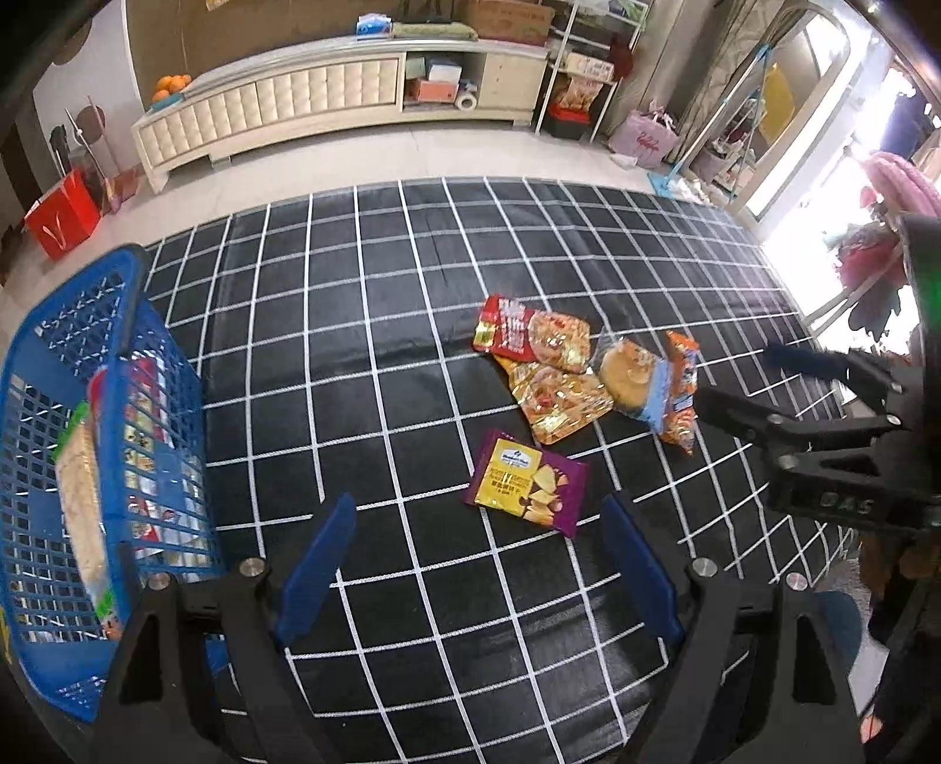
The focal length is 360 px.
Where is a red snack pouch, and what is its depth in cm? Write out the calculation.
Pixel: (511, 329)
Edges: (479, 320), (589, 350)
Apparent size = √((589 − 479)² + (350 − 320)²) = 114 px
Actual size ≈ 9.1 cm
Distance from the camera = focal length × actual size / apparent size = 360 × 9.1 / 114 = 28.7 cm
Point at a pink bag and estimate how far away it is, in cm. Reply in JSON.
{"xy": [641, 136], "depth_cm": 122.0}
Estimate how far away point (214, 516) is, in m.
0.193
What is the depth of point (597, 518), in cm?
23.6
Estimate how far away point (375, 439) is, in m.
0.237
